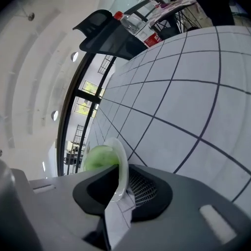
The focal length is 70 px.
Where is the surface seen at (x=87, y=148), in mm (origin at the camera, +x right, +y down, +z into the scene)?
(-273, 165, 479)

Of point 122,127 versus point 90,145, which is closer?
point 122,127

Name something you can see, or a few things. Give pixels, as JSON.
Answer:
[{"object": "white bowl", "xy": [124, 164]}]

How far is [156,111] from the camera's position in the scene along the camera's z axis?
0.367 feet

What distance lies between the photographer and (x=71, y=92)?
1.541ft

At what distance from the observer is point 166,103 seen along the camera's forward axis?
100 mm

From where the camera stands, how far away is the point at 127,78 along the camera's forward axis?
24.1 centimetres

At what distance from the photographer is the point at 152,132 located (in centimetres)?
10.8

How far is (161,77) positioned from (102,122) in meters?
0.28

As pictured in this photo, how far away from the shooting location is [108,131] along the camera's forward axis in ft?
0.78

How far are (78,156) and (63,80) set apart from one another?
5.29m

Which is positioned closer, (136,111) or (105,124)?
(136,111)

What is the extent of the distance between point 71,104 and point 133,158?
2.061ft

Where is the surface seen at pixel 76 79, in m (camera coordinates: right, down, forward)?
(-0.372, -0.357, 0.455)

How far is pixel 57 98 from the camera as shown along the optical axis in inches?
141.71

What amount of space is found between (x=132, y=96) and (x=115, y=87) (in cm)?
18.2

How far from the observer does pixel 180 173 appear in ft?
0.20

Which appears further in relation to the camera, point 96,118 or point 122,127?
point 96,118
